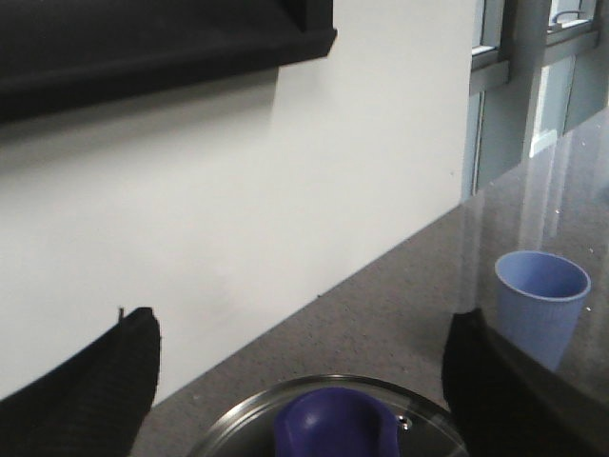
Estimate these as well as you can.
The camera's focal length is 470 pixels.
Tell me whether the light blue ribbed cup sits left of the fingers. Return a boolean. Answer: false
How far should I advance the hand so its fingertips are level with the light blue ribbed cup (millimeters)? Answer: about 263 mm
